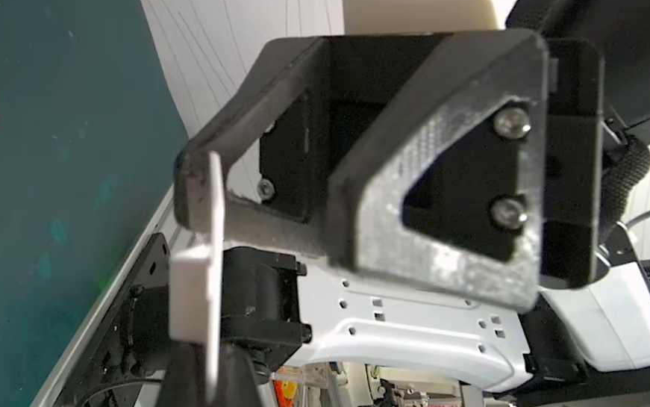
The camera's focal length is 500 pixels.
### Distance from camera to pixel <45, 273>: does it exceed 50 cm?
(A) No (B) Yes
A

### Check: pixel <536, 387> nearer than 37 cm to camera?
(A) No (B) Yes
A

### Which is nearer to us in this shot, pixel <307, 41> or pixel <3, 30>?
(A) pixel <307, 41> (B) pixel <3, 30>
A

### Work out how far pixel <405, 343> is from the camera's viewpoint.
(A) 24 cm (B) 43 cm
B

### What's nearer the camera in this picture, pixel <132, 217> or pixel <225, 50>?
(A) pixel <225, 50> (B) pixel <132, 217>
B

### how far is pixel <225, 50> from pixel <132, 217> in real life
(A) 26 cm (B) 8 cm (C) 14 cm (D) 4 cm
A

